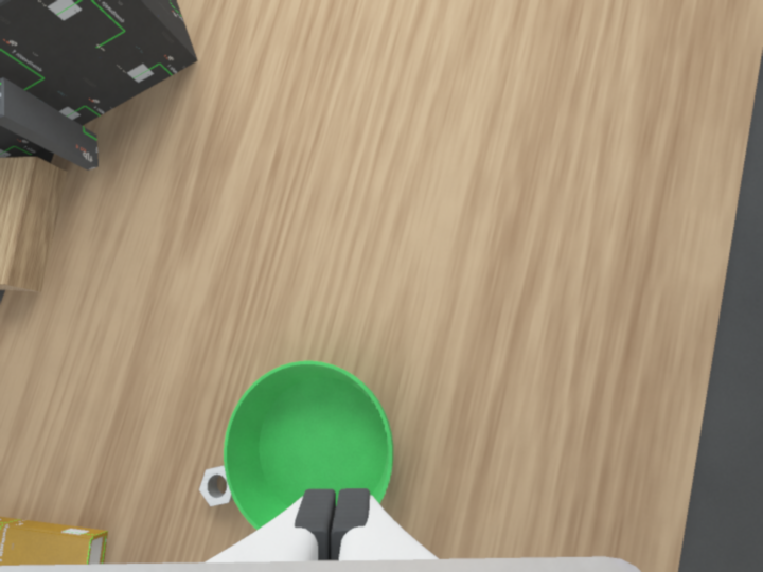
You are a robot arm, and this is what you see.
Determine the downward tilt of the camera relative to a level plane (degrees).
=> roughly 72 deg
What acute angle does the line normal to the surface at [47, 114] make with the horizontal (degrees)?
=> roughly 0 deg
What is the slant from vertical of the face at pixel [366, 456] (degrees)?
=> roughly 90 deg
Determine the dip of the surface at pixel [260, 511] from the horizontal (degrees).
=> roughly 77 deg
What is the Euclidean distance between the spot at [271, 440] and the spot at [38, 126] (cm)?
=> roughly 19.9 centimeters
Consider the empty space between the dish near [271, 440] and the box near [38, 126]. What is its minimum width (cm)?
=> roughly 17.1 centimeters
